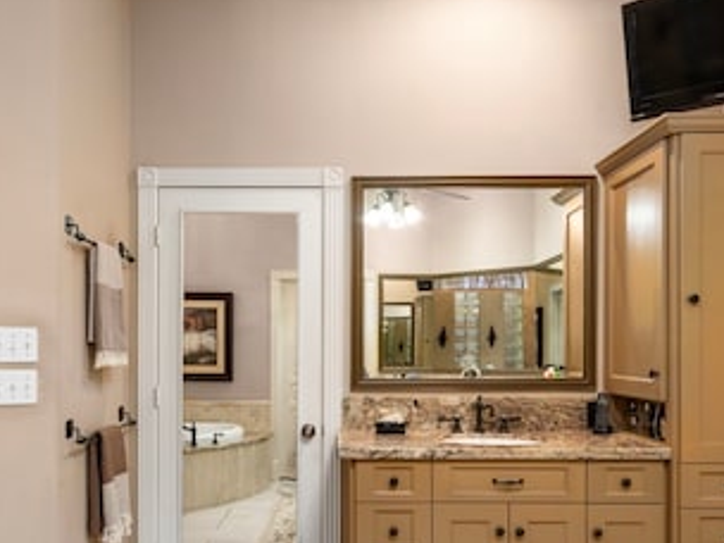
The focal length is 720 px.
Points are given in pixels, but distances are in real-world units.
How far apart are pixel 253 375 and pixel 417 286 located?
891mm

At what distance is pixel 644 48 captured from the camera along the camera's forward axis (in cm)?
323

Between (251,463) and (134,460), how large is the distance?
55 cm

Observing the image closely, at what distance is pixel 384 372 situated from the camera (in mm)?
3418

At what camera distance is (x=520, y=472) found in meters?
2.78

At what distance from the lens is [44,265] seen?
8.05 feet

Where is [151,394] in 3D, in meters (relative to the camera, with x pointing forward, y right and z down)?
(3.37, -1.01, 0.59)

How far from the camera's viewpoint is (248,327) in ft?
11.2

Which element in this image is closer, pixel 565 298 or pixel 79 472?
pixel 79 472

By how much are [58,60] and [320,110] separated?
1.28m

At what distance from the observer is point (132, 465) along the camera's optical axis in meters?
3.30

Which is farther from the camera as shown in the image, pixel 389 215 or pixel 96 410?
pixel 389 215

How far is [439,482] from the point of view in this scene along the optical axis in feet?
9.08

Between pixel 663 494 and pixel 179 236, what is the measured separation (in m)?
2.39

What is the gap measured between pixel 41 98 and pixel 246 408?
1.64m

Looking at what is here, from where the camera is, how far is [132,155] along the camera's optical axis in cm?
346

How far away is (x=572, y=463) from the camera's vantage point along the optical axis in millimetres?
2787

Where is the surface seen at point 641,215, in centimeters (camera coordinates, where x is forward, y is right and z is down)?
(308, 116, -22)

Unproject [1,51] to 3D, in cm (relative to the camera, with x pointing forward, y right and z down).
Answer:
(243, -121, -73)

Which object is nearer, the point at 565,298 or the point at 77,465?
the point at 77,465

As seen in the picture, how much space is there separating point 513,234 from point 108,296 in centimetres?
186
